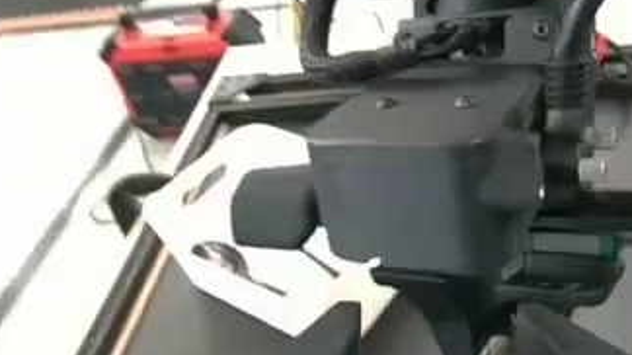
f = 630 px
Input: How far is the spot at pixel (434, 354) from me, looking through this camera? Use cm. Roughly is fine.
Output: 45
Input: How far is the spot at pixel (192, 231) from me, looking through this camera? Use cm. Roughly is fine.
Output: 54
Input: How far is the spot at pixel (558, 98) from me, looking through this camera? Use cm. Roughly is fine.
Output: 15
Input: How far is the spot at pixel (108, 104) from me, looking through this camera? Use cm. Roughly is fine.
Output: 264
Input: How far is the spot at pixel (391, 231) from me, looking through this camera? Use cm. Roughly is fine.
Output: 14
